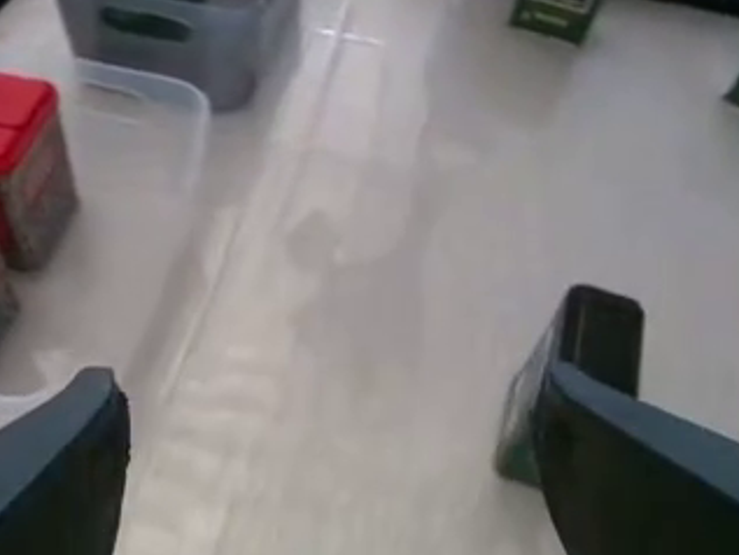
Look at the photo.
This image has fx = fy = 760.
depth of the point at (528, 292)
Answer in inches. ~17.1 in
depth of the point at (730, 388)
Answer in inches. ~16.3 in
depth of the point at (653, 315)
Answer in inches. ~17.2 in
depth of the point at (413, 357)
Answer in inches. ~15.5 in
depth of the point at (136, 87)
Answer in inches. ~18.7 in
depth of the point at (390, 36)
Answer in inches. ~22.4 in
